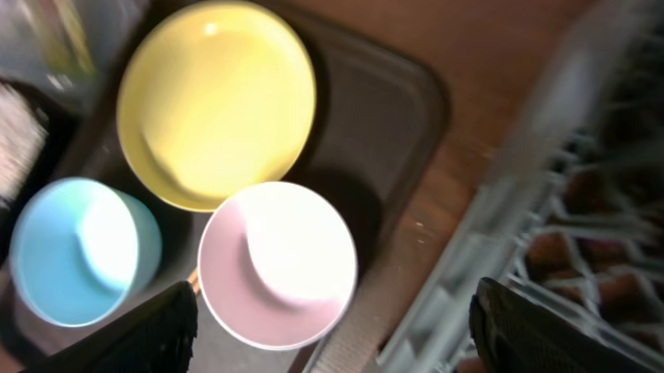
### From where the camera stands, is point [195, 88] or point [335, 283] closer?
Point [335, 283].

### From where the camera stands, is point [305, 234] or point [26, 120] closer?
Point [305, 234].

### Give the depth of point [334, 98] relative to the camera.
About 29.6 centimeters.

